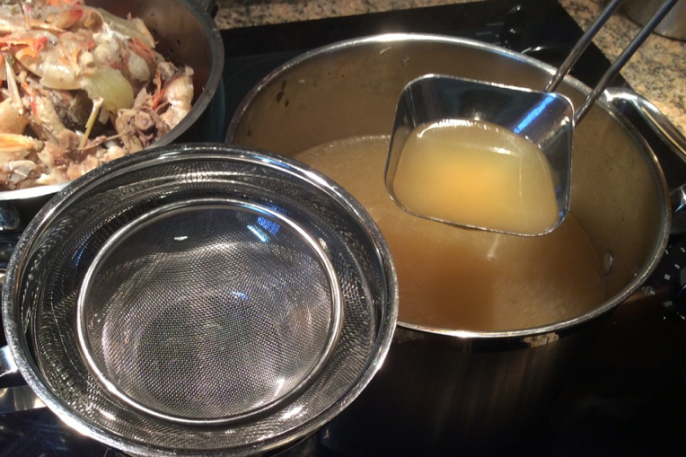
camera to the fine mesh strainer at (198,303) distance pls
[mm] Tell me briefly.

Around 487 mm.

